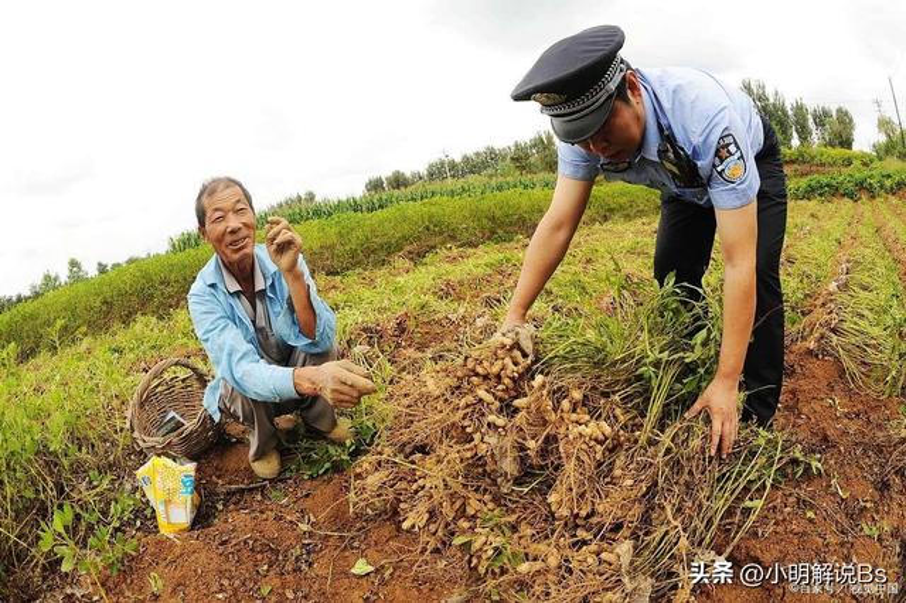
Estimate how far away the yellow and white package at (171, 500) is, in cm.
253.5
